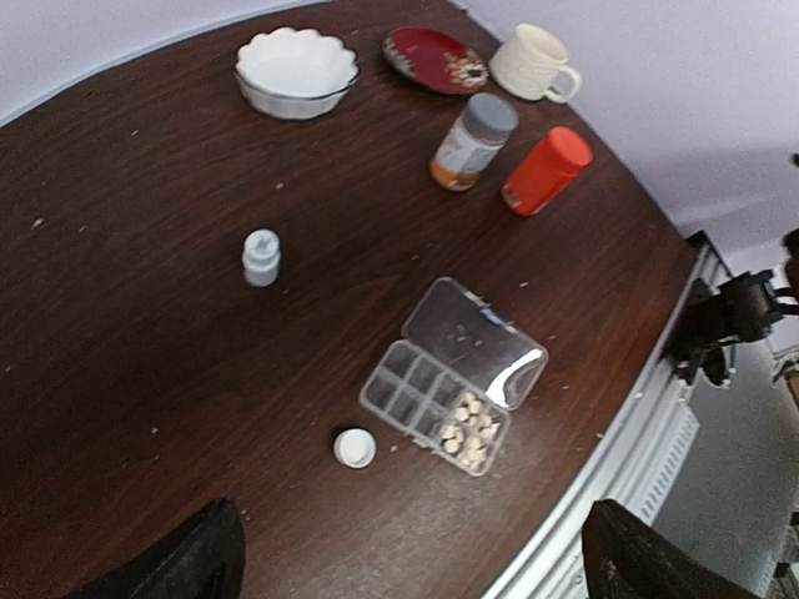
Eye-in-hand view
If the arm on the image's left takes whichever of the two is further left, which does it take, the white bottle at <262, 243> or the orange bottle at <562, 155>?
The white bottle.
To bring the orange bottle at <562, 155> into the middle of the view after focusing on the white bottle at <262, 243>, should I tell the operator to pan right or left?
Right.
